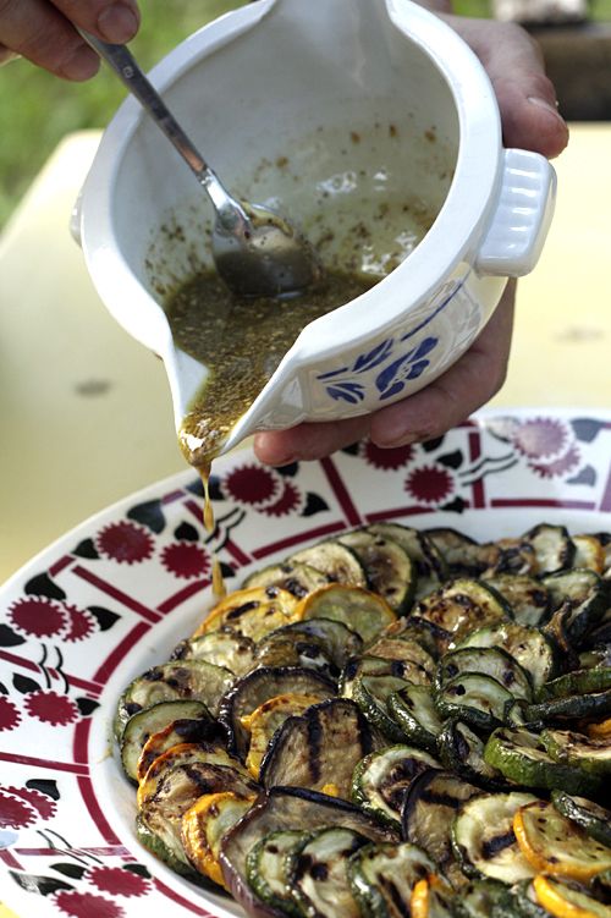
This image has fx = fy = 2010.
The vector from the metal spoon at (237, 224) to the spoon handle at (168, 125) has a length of 4.4 centimeters.
